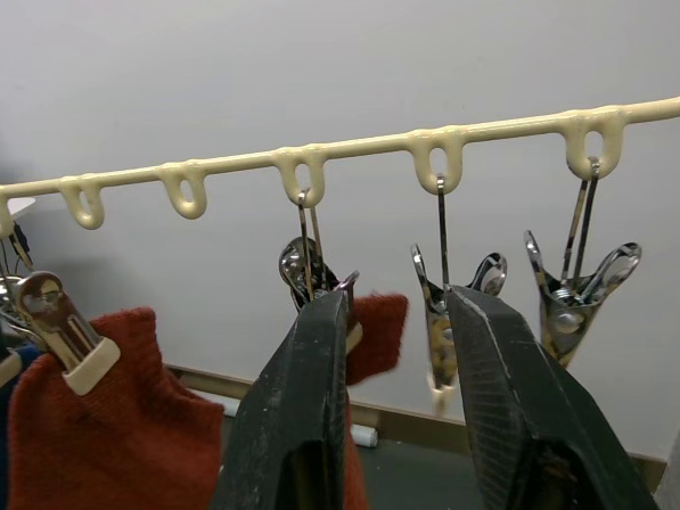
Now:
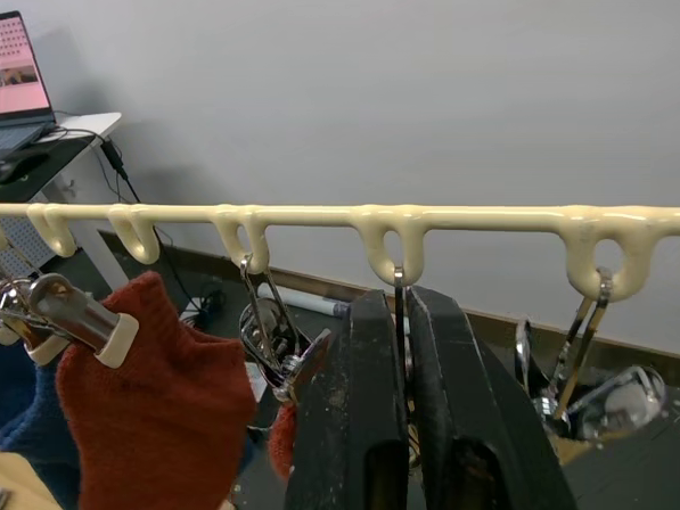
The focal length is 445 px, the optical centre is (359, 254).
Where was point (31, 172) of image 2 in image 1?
out of view
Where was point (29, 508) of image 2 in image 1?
out of view
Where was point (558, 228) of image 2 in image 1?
moved
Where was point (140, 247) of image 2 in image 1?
moved
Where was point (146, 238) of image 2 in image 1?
moved
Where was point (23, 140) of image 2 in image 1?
out of view
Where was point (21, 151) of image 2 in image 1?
out of view
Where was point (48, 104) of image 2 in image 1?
out of view
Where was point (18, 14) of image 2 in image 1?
out of view
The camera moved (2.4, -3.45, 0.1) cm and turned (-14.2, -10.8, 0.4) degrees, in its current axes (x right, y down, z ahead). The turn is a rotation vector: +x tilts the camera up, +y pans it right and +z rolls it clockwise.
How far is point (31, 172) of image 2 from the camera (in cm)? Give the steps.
Match in image 1: out of view, so can't triangulate
Depth ≈ 83.1 cm
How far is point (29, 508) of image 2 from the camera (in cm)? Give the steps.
Match in image 1: out of view, so can't triangulate
Depth ≈ 32.5 cm
